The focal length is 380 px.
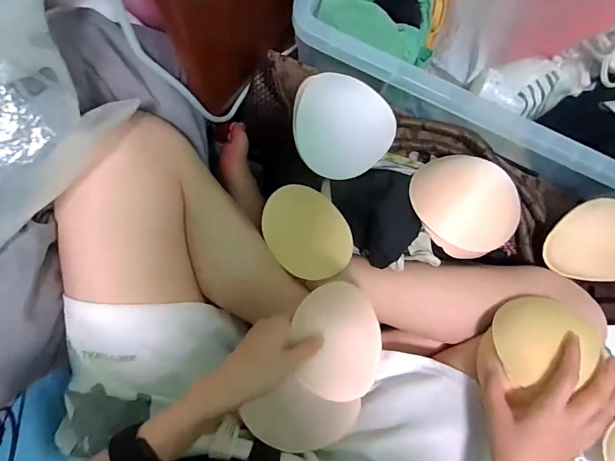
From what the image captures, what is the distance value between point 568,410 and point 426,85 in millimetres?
373

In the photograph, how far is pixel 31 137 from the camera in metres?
0.259

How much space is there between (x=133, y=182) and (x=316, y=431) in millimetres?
334

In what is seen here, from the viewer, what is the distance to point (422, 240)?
46.5 cm

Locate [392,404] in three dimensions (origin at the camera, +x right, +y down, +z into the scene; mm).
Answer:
(102, 208, 456)

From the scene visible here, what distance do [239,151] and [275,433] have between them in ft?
1.152

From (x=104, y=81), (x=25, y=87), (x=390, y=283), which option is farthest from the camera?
(x=390, y=283)

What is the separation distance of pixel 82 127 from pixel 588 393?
525mm

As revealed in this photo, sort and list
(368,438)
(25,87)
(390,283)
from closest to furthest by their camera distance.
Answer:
1. (25,87)
2. (368,438)
3. (390,283)

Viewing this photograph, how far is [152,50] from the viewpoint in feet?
1.517

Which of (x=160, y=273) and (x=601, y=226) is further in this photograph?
(x=601, y=226)

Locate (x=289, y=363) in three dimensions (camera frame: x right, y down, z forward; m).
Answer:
(-0.018, 0.131, 0.376)

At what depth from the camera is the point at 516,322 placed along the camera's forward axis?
431mm

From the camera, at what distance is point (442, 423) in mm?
439

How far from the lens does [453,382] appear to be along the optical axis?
17.57 inches

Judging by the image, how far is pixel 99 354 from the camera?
1.221 ft

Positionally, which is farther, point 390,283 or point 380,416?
point 390,283

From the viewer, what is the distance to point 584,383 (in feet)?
1.215

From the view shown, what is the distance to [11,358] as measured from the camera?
0.346m

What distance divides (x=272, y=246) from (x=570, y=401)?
0.346 metres

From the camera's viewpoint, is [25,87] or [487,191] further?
[487,191]

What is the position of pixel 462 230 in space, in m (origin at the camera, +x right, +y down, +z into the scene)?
(0.190, 0.000, 0.470)

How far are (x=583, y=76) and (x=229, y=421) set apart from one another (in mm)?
712
